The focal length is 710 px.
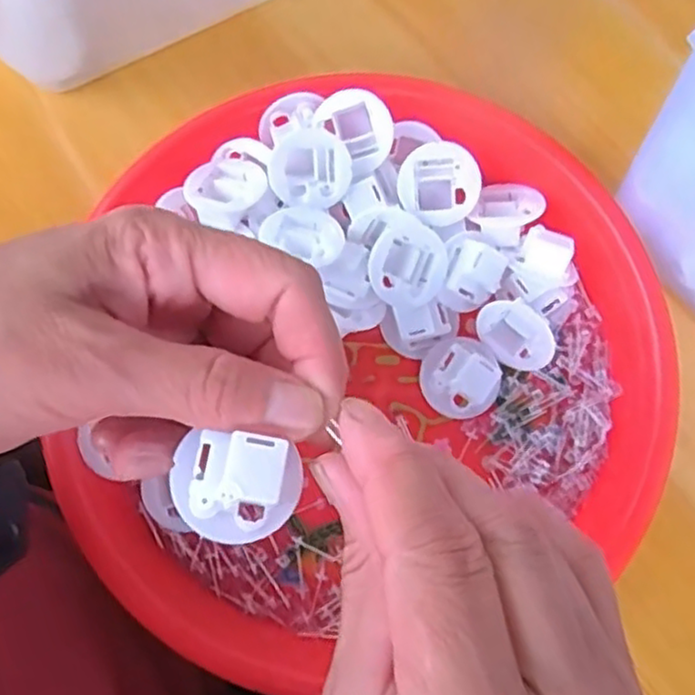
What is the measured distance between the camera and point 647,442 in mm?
275

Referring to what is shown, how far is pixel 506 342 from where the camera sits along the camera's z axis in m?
0.296

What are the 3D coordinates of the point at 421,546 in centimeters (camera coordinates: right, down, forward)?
(1.4, 3.9, 13.9)

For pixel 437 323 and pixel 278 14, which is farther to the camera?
pixel 278 14

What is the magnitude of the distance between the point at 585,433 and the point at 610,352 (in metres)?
0.037

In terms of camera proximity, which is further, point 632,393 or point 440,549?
point 632,393

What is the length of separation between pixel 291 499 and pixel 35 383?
0.224 feet

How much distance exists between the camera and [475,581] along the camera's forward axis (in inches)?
5.35

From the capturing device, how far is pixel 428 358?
0.296m

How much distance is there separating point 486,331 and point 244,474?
0.152 metres

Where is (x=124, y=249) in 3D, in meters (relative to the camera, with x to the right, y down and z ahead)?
(-0.057, -0.025, 0.182)

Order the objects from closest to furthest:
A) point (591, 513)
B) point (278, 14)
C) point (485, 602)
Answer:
point (485, 602) → point (591, 513) → point (278, 14)

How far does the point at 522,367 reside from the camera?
29.5 centimetres

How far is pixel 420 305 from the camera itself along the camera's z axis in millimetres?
288

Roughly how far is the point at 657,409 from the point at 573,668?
0.166 metres

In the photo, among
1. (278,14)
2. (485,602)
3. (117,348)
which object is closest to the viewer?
(485,602)

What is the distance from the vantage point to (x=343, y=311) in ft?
0.936

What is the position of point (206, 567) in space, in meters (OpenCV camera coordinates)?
(-0.056, 0.088, 0.281)

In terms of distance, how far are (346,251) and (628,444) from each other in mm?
136

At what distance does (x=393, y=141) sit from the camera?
298mm

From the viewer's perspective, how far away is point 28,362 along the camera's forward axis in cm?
16.0

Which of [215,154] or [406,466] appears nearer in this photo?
[406,466]

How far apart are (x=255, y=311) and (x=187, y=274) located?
0.066ft
